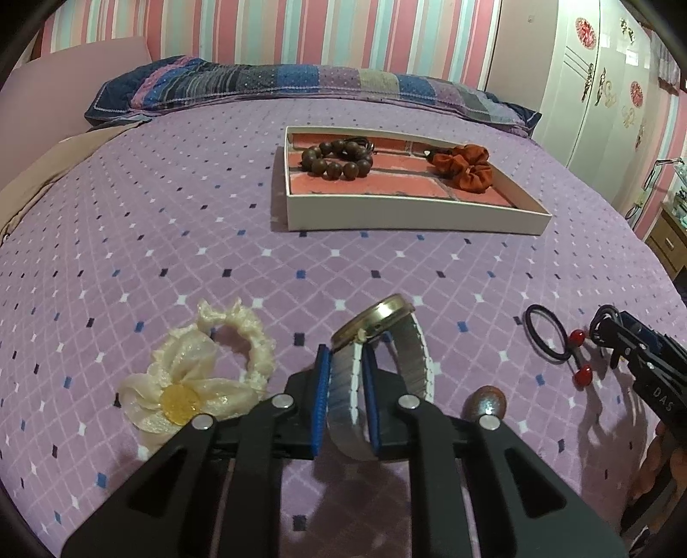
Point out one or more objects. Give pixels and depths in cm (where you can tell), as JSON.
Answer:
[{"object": "black hair tie", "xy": [546, 333]}, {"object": "brown oval stone", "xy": [488, 397], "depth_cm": 12.0}, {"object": "cream flower scrunchie", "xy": [202, 378]}, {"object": "watch", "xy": [378, 344]}, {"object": "purple diamond-patterned bedspread", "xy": [180, 223], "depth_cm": 21.6}]

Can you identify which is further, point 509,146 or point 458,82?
point 458,82

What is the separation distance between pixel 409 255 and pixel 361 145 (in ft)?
0.784

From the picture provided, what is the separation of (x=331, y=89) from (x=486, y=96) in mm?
1041

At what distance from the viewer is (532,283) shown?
0.205 meters

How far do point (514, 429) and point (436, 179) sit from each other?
1.084 ft

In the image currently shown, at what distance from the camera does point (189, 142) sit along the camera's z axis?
1.347 feet

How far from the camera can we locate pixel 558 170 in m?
0.656

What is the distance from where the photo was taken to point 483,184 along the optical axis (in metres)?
0.330

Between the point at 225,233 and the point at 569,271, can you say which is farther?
the point at 569,271

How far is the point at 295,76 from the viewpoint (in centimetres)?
79.1

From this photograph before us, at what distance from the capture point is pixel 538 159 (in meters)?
0.675

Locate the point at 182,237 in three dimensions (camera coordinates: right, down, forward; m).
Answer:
(-0.142, -0.037, 0.201)

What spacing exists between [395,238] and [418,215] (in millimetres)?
31

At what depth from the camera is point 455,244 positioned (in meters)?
0.234

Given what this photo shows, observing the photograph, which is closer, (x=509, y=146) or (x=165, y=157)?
(x=165, y=157)

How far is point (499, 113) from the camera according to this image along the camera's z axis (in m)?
0.975

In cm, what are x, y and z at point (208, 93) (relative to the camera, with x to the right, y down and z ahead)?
(-53.1, -73.0, 75.2)
